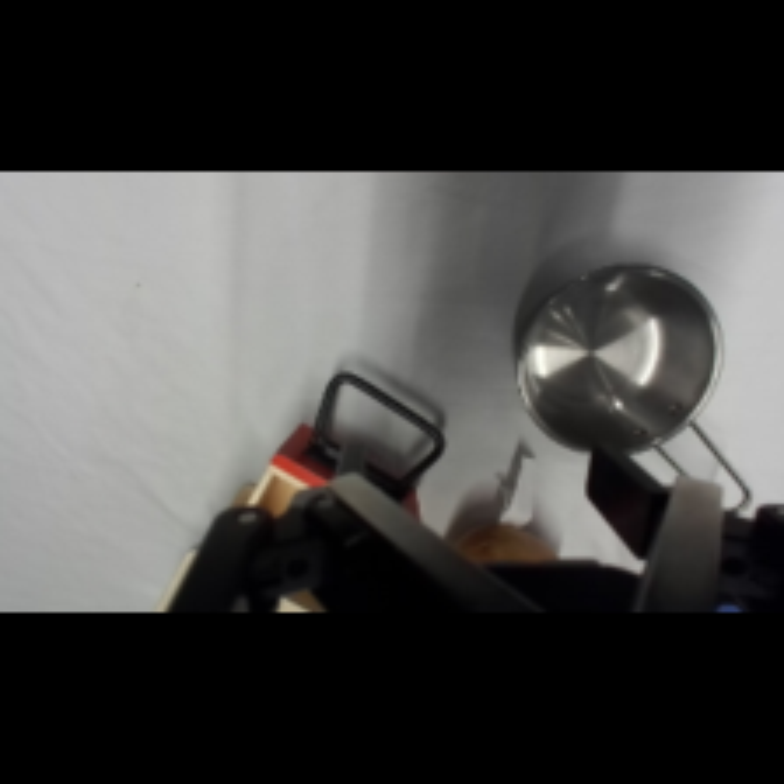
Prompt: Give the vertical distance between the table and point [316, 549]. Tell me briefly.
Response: It's 10 inches up.

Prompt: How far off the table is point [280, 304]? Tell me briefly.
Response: Its height is 0 inches.

